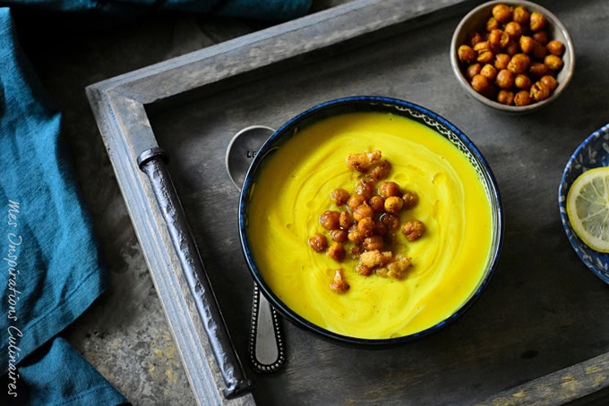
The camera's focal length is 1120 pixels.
### In the real world, how wide is the spoon handle at (265, 336) in cm? Just the number.
2.0

### is the bowl of yellow soup at (384, 250) thinner than 27 centimetres across
(yes/no)
Yes.

### the blue rimmed bowl at (384, 108), width
Use cm. Just the number.
15.4

### Quick one: depth of the blue rimmed bowl at (384, 108) in cm? Just the number.
67.6

